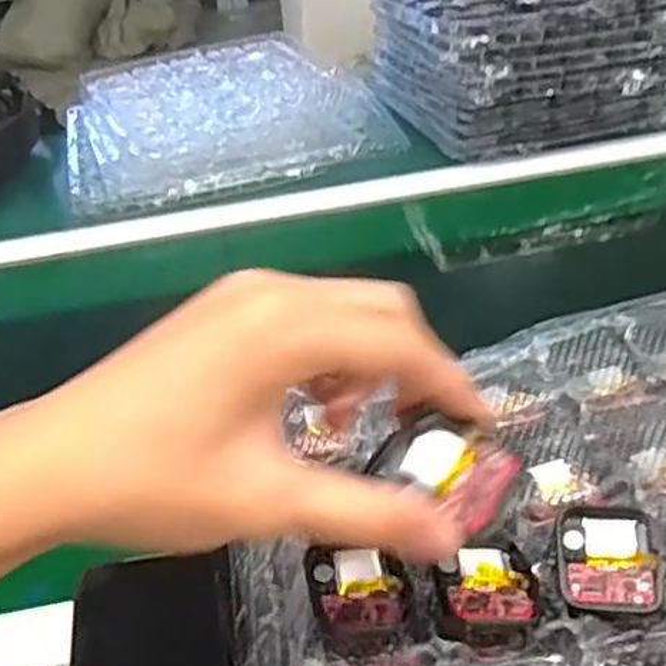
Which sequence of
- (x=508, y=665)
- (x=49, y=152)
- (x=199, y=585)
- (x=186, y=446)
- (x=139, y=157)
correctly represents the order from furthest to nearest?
(x=49, y=152) → (x=139, y=157) → (x=199, y=585) → (x=508, y=665) → (x=186, y=446)

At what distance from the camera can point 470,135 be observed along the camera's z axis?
0.856 metres

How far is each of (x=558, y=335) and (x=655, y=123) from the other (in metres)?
0.561

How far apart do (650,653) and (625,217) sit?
28.94 inches

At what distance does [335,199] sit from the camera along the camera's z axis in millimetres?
875

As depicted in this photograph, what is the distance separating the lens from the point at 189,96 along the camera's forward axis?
3.072 feet

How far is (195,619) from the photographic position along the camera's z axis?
0.415 m

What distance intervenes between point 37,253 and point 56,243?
2.1 centimetres

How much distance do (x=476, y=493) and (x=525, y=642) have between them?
67mm

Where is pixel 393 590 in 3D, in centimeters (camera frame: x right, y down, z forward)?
(2.2, 9.8, 31.9)

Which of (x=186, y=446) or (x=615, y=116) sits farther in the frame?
(x=615, y=116)

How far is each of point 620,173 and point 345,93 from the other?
12.19 inches

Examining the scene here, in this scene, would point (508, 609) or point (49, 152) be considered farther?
point (49, 152)

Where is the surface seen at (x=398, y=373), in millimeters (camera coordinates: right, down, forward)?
(20, 13, 268)

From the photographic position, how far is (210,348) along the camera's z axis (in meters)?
0.243

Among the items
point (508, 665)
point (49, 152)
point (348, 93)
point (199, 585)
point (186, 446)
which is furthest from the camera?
point (49, 152)

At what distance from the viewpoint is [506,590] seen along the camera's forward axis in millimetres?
322

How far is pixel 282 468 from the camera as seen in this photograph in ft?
0.831

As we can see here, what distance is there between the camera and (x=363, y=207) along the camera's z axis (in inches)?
35.14

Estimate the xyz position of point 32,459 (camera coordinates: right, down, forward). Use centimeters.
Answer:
(-8.8, 3.7, 23.8)

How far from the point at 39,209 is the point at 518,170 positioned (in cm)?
56.7

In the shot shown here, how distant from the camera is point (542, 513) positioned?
1.182 ft
